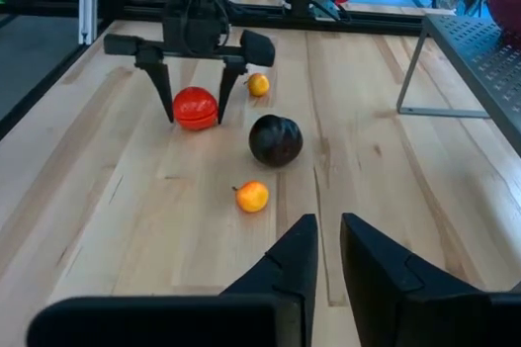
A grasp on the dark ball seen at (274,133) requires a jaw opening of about 6 centimetres.
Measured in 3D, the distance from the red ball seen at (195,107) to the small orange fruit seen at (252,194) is 15 centimetres.
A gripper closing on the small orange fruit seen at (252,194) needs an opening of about 3 centimetres.
